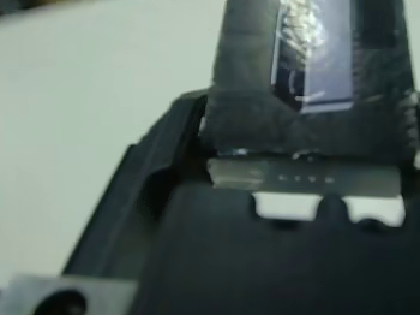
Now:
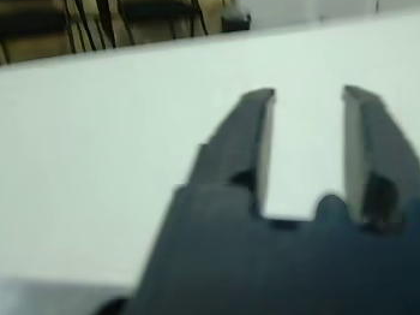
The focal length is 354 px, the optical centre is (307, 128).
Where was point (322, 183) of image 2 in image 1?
out of view
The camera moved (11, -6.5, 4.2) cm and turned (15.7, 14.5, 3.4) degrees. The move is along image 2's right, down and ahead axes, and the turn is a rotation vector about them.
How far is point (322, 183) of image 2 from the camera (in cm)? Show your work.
Same point in image 1: out of view, so can't triangulate
Depth by eye ≈ 37.3 cm
